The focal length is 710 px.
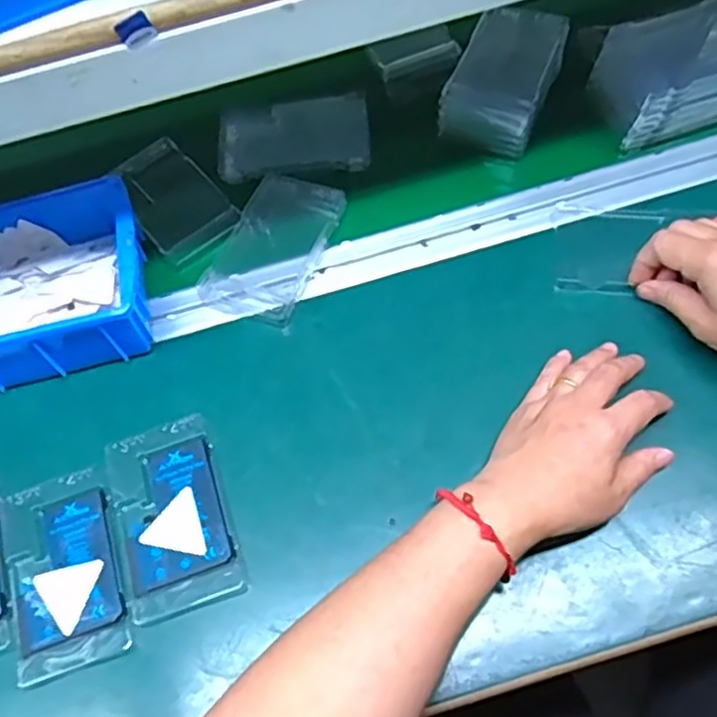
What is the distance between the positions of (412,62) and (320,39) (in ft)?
0.84

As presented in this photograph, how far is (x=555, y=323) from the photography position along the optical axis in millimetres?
513

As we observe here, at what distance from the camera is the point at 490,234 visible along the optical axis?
1.858 feet

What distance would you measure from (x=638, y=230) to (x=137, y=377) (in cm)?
39.2

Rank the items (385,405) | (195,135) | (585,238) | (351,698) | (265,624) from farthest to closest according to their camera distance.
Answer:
(195,135) → (585,238) → (385,405) → (265,624) → (351,698)

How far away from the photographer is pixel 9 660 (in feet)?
1.43

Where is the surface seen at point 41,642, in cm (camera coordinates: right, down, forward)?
(-19.8, 17.7, 43.8)

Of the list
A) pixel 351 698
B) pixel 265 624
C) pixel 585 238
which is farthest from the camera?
pixel 585 238

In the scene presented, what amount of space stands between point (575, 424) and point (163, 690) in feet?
0.97

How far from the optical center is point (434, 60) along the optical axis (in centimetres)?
63.8

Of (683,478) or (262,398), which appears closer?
(683,478)

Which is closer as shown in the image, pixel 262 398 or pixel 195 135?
pixel 262 398

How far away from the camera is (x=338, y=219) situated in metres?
0.57

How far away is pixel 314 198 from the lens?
22.73 inches

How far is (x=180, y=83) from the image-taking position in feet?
1.34

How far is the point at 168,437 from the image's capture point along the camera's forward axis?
0.49 meters

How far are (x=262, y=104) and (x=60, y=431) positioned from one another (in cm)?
32.3

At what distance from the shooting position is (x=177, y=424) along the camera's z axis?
49.5 centimetres

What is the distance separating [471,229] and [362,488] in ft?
0.75

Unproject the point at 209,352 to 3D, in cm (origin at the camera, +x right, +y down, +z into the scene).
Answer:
(-11.1, -0.5, 52.4)

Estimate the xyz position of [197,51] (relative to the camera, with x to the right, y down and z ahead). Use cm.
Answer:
(-8.9, -17.0, 39.3)

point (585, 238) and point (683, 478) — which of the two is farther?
point (585, 238)

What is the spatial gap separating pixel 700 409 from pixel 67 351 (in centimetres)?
43.8
